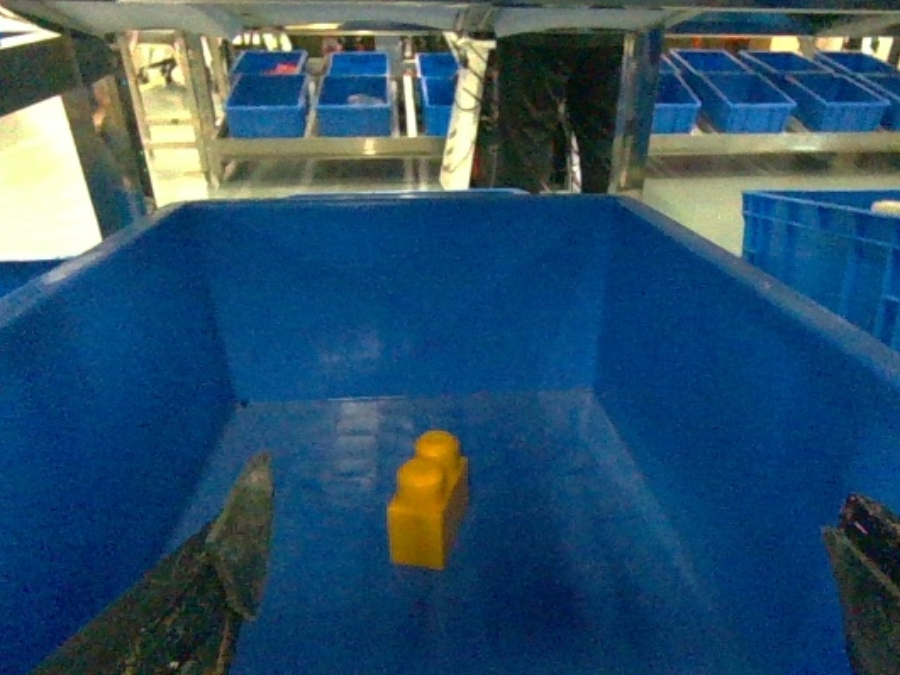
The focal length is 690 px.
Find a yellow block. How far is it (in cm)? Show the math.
Pixel: (431, 501)
Opposite edges: (409, 566), (447, 432)
Size in the image = sqrt((447 - 409)**2 + (566 - 432)**2) = 139 px
True size ~ 8.0 cm
Distance from the camera = focal length * true size / size in the image = 690 * 8.0 / 139 = 39.7 cm
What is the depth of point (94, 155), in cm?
82.3
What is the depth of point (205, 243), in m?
0.522
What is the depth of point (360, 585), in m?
0.383
